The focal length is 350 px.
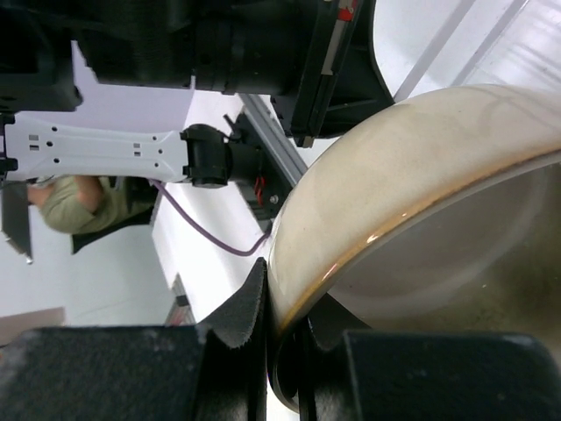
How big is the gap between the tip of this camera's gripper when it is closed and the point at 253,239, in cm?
47.2

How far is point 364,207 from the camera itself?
8.5cm

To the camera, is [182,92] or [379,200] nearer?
[379,200]

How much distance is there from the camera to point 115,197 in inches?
65.68

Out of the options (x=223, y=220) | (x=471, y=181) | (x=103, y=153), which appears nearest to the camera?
(x=471, y=181)

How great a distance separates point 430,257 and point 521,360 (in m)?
0.15

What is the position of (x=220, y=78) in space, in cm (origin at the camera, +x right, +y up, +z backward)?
(-3.6, 7.3, -18.3)

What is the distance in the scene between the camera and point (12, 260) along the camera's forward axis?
7.179 ft

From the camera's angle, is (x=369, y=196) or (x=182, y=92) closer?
(x=369, y=196)

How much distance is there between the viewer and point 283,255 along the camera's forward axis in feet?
0.34

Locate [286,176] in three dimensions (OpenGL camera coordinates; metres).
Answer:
(-0.002, 0.059, -0.520)

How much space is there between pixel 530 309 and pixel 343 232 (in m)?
0.13

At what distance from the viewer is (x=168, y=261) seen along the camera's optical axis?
3.198 ft

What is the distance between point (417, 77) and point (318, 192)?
0.31 meters

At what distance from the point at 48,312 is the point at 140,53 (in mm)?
2539

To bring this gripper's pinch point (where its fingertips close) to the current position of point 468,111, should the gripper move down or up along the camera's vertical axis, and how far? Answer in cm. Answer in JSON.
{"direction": "up", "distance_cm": 4.5}

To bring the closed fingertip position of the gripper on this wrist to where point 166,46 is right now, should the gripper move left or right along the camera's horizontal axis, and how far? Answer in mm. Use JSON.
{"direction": "left", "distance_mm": 55}

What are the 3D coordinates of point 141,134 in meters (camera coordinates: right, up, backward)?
(-0.184, 0.103, -0.433)

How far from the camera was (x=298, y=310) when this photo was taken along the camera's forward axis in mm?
88

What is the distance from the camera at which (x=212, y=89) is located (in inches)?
7.52

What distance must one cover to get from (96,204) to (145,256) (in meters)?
1.05

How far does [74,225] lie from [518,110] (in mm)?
1909

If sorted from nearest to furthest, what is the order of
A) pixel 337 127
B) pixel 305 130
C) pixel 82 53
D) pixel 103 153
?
pixel 82 53 → pixel 305 130 → pixel 337 127 → pixel 103 153

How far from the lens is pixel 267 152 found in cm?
55.4

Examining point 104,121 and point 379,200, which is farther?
point 104,121

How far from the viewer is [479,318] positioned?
6.81 inches

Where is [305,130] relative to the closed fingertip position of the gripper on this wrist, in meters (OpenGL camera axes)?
(0.012, 0.070, -0.061)
